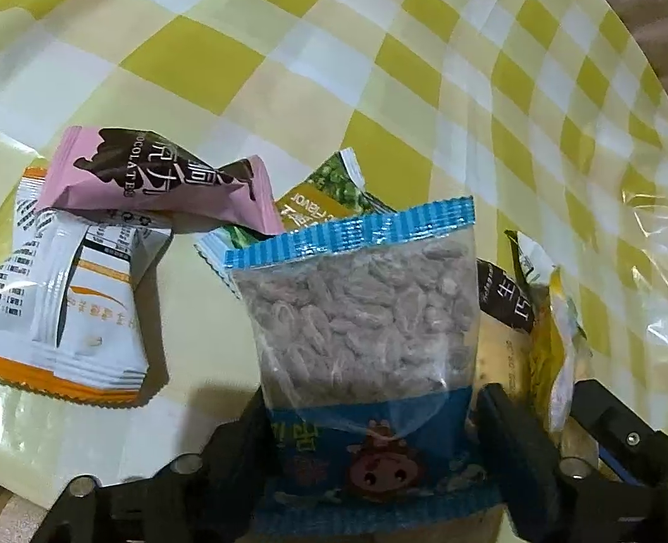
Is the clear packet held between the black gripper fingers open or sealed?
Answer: Sealed
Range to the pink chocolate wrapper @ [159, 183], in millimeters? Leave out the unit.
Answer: 107
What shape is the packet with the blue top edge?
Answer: It is roughly rectangular, with crimped edges at the top and bottom.
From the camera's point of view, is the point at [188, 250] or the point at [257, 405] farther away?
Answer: point at [188, 250]
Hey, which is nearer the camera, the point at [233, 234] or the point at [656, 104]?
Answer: point at [233, 234]
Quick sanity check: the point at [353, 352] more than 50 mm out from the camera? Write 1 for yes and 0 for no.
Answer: 1
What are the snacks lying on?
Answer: They are on a shiny, checkered covering in yellow-green and white.
